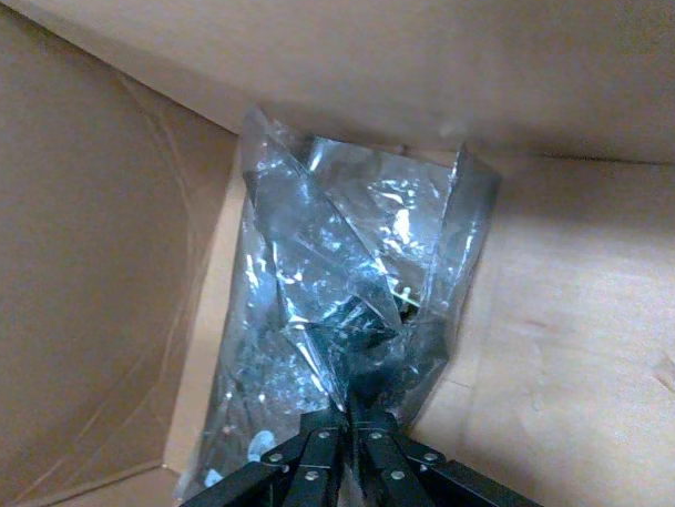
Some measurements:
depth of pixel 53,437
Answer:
8.9 in
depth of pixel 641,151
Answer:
7.2 in
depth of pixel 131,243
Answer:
9.6 in
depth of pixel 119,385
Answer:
10.0 in
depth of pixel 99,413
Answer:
9.7 in
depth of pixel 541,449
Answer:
8.0 in
